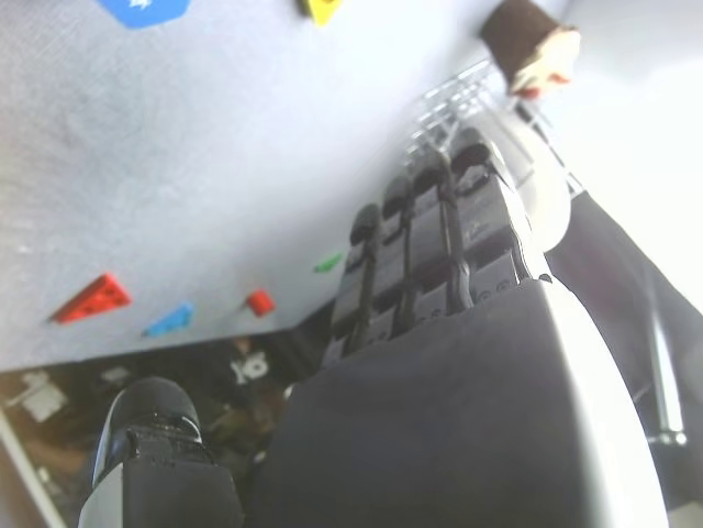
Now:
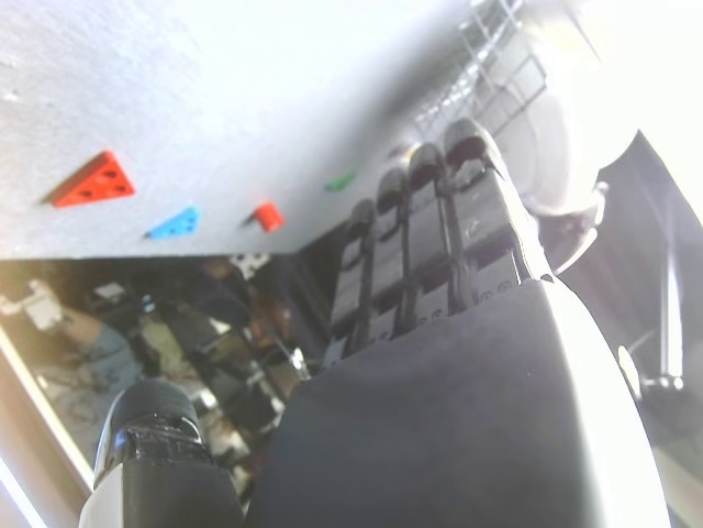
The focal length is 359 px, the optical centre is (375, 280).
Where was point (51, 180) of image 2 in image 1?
[56, 303]
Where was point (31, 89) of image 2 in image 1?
[41, 242]
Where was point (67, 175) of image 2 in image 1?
[71, 297]
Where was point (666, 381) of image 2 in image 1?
[667, 437]
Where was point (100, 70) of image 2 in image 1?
[98, 220]
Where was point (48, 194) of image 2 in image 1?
[54, 314]
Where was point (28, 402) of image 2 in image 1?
[27, 499]
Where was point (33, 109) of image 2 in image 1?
[42, 255]
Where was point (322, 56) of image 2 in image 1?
[292, 177]
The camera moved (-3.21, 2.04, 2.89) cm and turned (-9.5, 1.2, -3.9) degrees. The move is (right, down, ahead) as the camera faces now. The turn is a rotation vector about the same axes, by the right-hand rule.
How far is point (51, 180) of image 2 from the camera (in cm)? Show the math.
Match in image 1: (56, 303)
Lens distortion: small
Without the rotation = (56, 303) rotated by (9.5, -1.2, 3.9) degrees = (41, 221)
Parallax in y = 221 - 180 = 41 px
Pixels from centre = 221 - 280 = -59 px
Depth = (focal length * move down - pixels from centre * move ahead) / parallax = (359 * 2.04 - (-59) * 2.89) / 41 = (732.36 - (-170.51)) / 41 = 902.87 / 41 = 22.0 cm
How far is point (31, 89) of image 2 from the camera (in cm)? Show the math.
Match in image 1: (41, 242)
Lens distortion: too large to triangulate
Depth ≈ 15.7 cm
